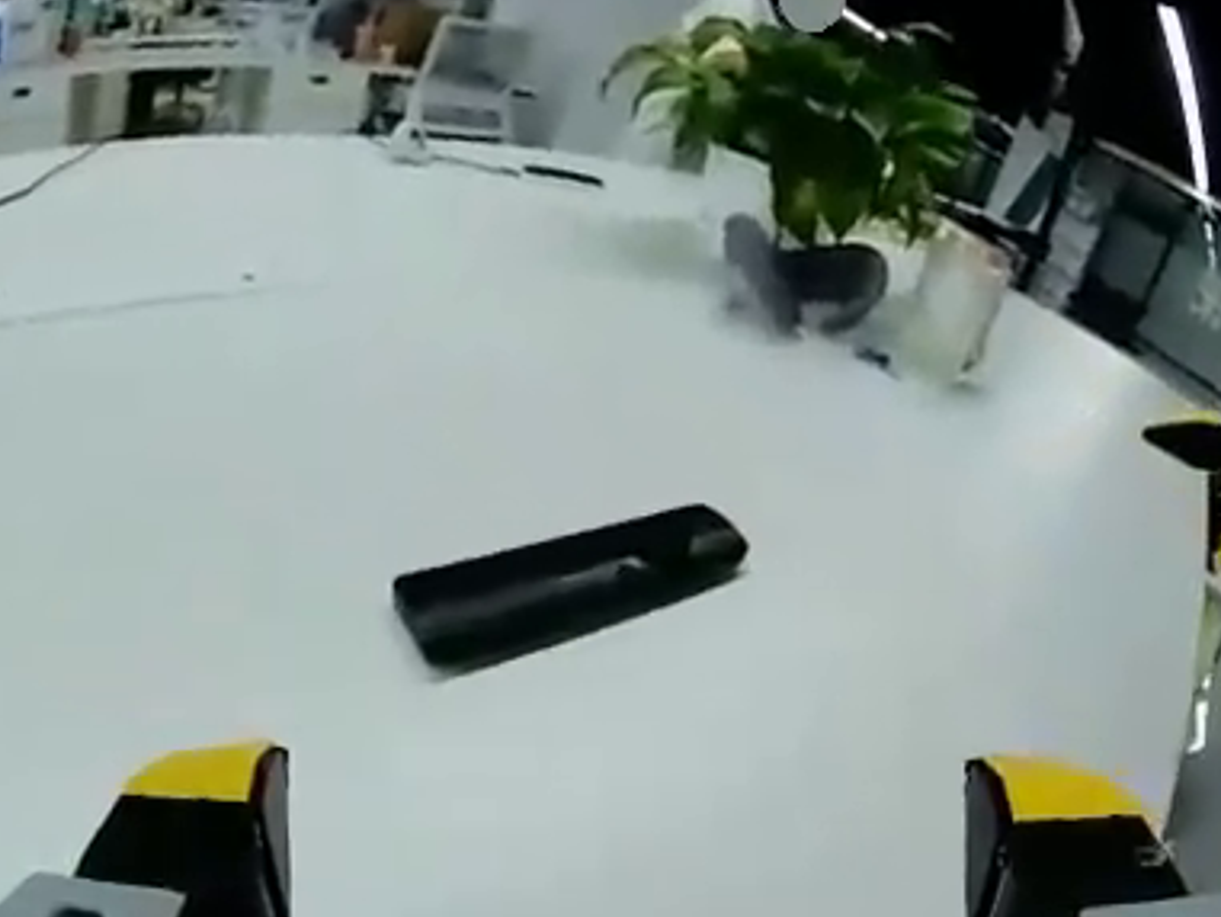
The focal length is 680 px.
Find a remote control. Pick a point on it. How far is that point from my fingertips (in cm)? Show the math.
Where the fingertips would meet: at (625, 688), depth: about 12.4 cm
Remote control: at (568, 585), depth: about 24.8 cm
Forward = object depth - fingertip depth = 24.8 - 12.4 = 12.4 cm
Right of the fingertips: about -2.3 cm
Down from the fingertips: about 0.8 cm
Distance = sqrt(forward^2 + right^2 + down^2) = sqrt(12.4^2 + (-2.3)^2 + 0.8^2) = 12.6 cm
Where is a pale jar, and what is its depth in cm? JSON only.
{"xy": [950, 306], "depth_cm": 59.1}
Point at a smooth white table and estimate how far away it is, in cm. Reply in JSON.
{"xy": [59, 527], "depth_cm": 19.6}
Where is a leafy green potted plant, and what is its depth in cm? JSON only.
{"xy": [834, 149], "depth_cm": 59.3}
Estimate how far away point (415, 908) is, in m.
0.14
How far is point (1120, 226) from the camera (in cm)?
450.4
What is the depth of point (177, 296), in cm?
37.2
